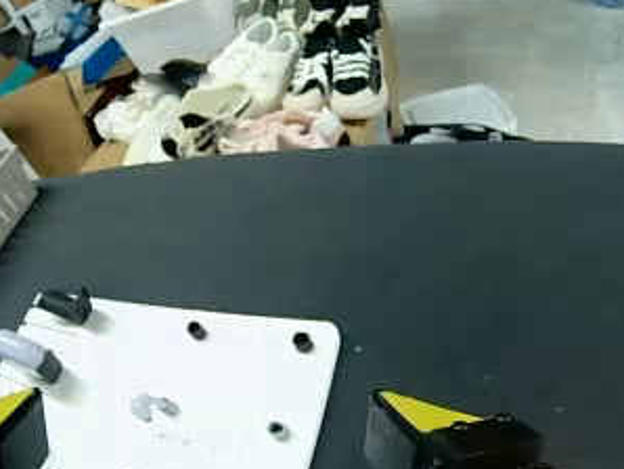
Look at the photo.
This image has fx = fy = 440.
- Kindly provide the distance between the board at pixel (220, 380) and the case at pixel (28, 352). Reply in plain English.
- 14.9 centimeters or so.
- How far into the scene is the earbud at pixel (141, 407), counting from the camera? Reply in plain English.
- I'd estimate 24.2 centimeters.
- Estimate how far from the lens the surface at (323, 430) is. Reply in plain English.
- 25.2 centimeters.
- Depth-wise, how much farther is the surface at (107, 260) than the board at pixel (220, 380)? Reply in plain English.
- By about 11.5 centimeters.
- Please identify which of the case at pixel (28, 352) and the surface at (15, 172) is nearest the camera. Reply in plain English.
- Going with the case at pixel (28, 352).
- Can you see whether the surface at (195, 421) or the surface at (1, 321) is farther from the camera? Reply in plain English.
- The surface at (1, 321), it's more distant.
